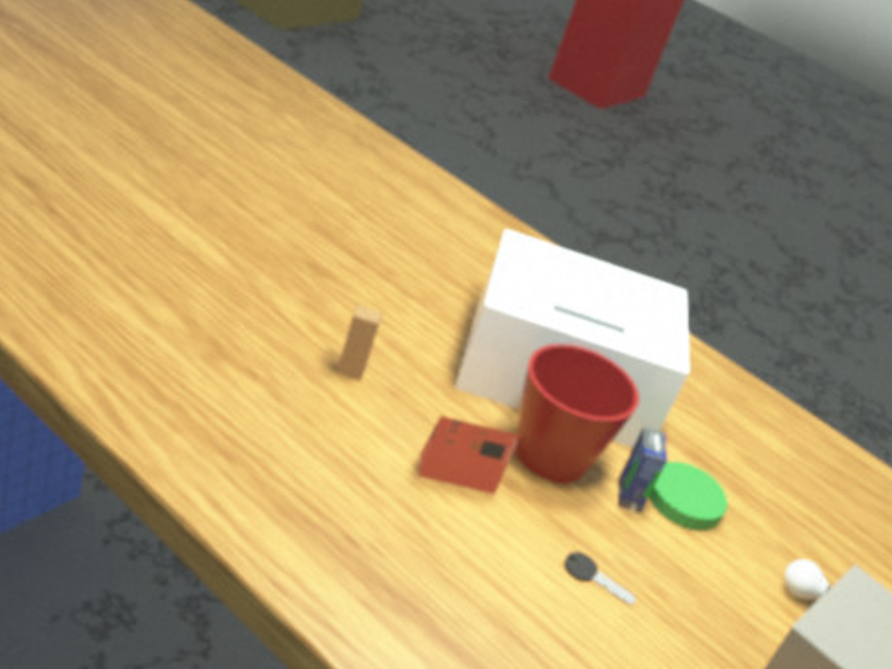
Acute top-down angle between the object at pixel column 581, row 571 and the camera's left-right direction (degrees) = 43
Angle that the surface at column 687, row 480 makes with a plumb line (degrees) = 90
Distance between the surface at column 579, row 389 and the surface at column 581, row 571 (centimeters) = 14.3
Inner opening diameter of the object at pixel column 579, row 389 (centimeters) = 7.3
